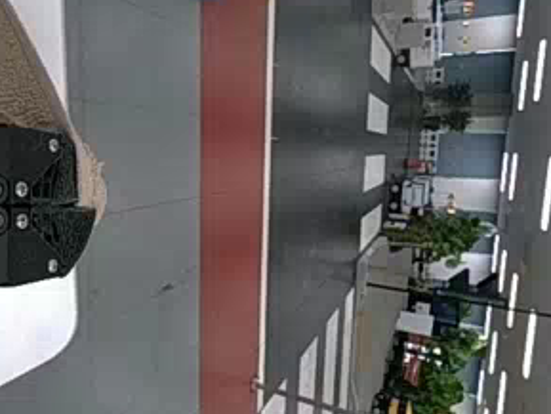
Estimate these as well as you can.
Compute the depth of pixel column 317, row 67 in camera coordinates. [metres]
3.865 m
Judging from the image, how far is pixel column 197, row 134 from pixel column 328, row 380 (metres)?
4.245 m
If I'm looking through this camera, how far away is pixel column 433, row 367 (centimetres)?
1081.4 cm
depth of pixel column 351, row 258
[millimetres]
6046 mm
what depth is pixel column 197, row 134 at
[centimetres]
210.0 cm
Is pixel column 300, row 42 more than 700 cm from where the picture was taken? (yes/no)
No
